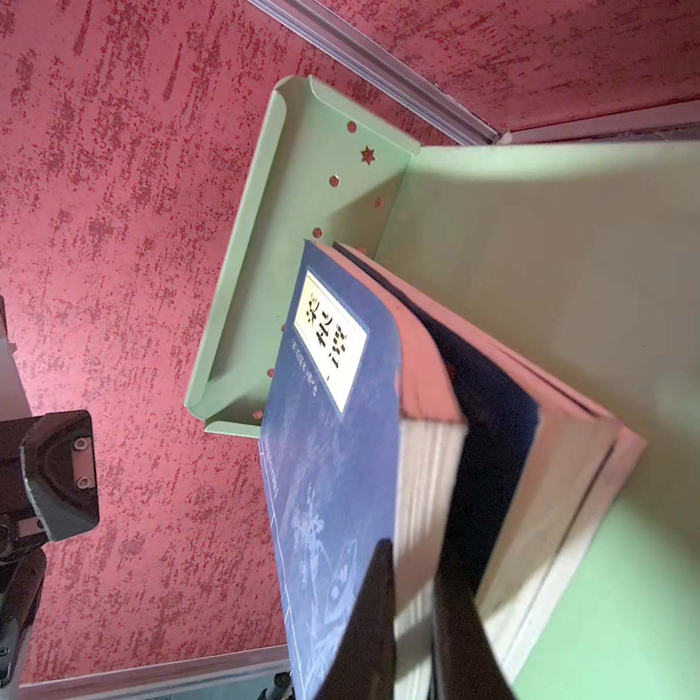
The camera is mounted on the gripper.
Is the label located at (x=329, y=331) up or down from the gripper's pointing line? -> up
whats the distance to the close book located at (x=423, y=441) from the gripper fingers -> 3.6 cm
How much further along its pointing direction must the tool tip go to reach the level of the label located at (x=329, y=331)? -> 8.1 cm
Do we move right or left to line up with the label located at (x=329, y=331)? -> left
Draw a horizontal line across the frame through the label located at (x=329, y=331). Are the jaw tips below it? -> yes
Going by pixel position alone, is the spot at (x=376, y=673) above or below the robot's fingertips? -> below
